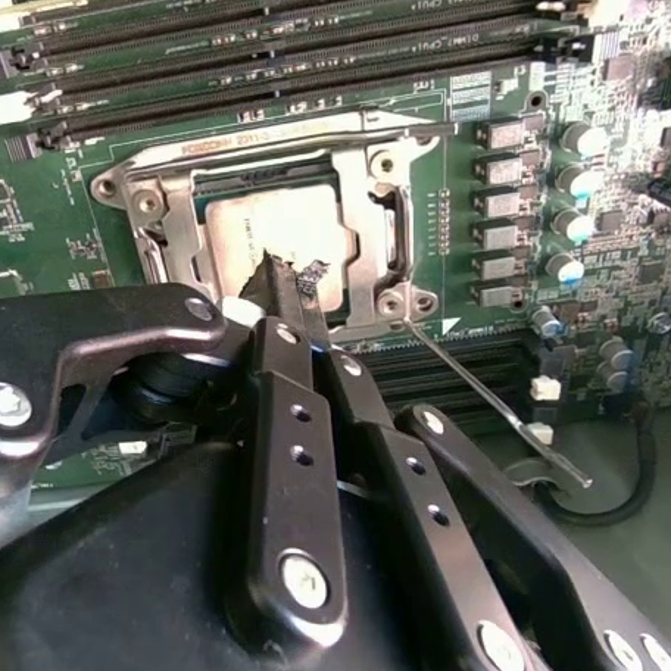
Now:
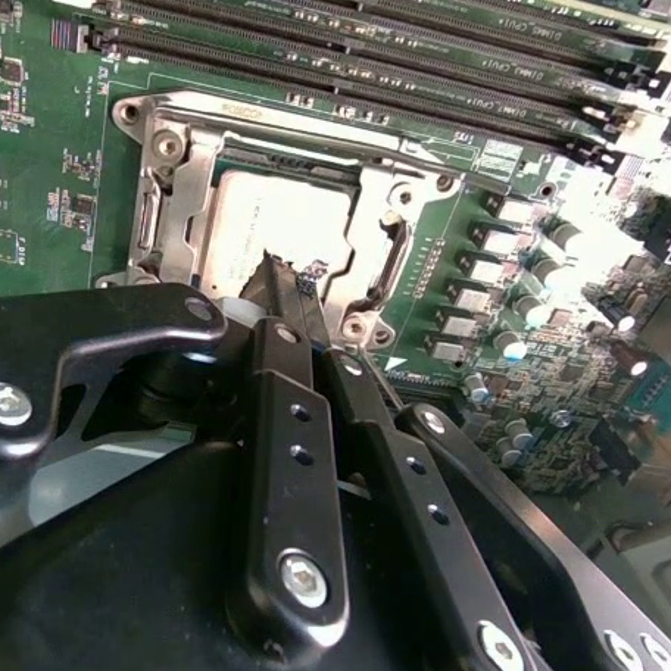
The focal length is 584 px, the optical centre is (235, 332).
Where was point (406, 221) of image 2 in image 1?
[399, 186]
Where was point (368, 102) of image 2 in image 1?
[313, 91]
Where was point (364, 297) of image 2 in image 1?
[388, 273]
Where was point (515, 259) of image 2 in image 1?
[532, 180]
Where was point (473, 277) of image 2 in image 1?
[491, 215]
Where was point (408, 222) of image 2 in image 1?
[401, 187]
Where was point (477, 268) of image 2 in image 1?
[492, 205]
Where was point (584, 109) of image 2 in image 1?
[538, 7]
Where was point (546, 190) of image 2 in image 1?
[535, 100]
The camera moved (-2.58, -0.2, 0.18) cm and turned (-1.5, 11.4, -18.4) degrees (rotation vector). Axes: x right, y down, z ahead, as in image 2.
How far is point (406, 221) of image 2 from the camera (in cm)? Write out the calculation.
In image 1: (399, 186)
Lens distortion: small
Without the rotation = (399, 186) rotated by (1.5, -11.4, 18.4) degrees = (319, 215)
Disparity in x = 319 - 406 = -87 px
Pixels from centre = 319 - 235 = 84 px
Depth = (focal length × move right - pixels from centre × move ahead) / disparity = (584 × (-2.58) - 84 × 0.18) / (-87) = (-1506.72 - 15.12) / (-87) = -1521.84 / (-87) = 17.5 cm
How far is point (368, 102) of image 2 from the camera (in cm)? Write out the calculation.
In image 1: (313, 91)
Lens distortion: small
Without the rotation = (313, 91) rotated by (1.5, -11.4, 18.4) degrees = (272, 96)
Disparity in x = 272 - 368 = -96 px
Pixels from centre = 272 - 235 = 37 px
Depth = (focal length × move right - pixels from centre × move ahead) / disparity = (584 × (-2.58) - 37 × 0.18) / (-96) = (-1506.72 - 6.66) / (-96) = -1513.38 / (-96) = 15.8 cm
